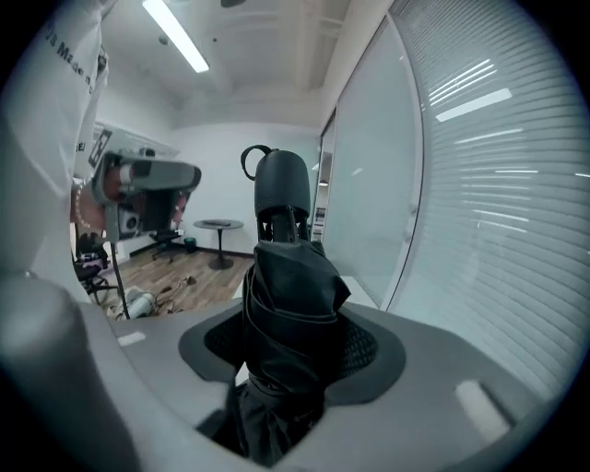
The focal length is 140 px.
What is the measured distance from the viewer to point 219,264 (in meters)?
2.12

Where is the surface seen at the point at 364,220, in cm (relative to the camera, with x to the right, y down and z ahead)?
(40.2, -7.0, 75.5)

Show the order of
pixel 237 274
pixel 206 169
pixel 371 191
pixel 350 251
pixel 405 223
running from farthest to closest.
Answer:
pixel 206 169
pixel 237 274
pixel 350 251
pixel 371 191
pixel 405 223

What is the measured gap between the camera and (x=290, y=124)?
2136 millimetres

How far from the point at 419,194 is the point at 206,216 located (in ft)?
9.53

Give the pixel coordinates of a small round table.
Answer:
[218,224]

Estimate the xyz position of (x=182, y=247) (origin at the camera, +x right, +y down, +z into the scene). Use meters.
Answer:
(-2.324, 0.305, 2.436)

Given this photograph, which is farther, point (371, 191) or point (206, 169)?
point (206, 169)

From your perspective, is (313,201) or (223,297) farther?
(313,201)

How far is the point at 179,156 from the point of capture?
212.2 cm

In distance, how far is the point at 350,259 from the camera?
0.87 m

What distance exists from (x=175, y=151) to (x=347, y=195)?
3.35 meters

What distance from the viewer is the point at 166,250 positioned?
2.16m

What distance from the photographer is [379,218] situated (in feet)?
2.02

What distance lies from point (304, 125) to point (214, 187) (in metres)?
1.99

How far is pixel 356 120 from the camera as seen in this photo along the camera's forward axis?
0.86m

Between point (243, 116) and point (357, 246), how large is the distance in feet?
9.52

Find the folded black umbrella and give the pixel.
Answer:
(287, 308)

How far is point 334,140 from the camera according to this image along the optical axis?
139.2 cm
